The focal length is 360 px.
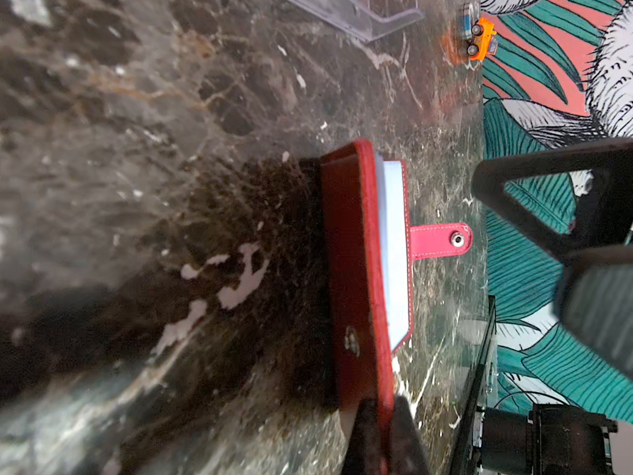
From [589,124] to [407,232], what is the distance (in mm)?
599

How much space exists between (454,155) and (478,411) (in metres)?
0.292

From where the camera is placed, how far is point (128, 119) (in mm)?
85

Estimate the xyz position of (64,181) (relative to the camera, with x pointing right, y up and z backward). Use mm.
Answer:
(-46, 10, -77)

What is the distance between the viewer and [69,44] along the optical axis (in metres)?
0.076

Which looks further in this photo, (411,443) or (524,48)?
(524,48)

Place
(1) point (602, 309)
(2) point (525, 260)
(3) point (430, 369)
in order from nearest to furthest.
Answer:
1. (1) point (602, 309)
2. (3) point (430, 369)
3. (2) point (525, 260)

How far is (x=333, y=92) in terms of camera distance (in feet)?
0.505

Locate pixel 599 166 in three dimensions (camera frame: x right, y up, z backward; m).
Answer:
(0.127, 0.030, -0.138)

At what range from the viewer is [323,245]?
0.151 metres

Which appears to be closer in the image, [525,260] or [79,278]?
[79,278]

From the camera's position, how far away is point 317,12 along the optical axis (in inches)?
5.57

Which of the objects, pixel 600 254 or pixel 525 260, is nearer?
pixel 600 254

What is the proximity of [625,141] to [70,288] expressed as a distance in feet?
0.649

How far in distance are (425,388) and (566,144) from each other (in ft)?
1.686

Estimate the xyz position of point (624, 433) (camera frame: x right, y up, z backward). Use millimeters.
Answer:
(312, -188, -322)

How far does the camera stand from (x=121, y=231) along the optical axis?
0.085m

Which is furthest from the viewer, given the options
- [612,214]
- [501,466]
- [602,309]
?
[501,466]

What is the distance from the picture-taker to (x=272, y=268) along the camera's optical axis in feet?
0.411

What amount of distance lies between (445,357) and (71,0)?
13.63 inches

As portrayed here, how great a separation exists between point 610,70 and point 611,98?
42mm

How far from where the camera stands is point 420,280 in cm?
26.4

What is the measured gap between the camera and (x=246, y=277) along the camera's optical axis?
0.380ft
